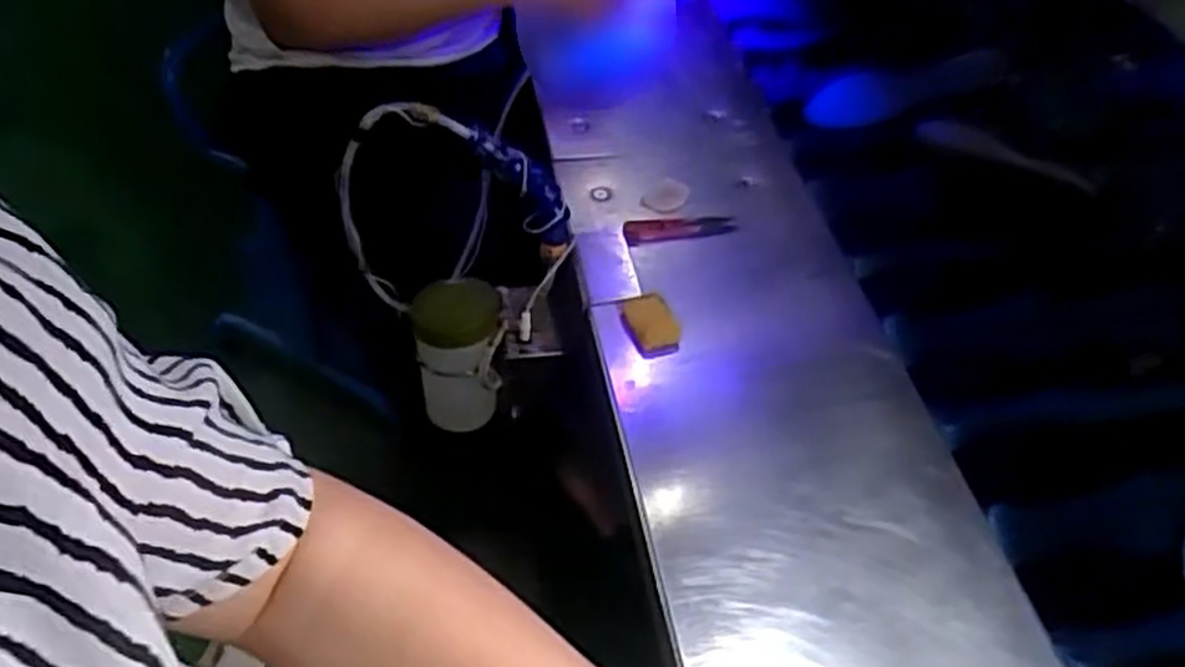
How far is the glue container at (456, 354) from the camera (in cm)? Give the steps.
Endpoints: (456, 278), (461, 433)
Real size ≈ 13.9 cm
Size in pixels = √((461 - 456)² + (433 - 278)²) = 155 px
Focal length ≈ 900 px
Depth = focal length × real size / size in pixels = 900 × 13.9 / 155 = 80.7 cm
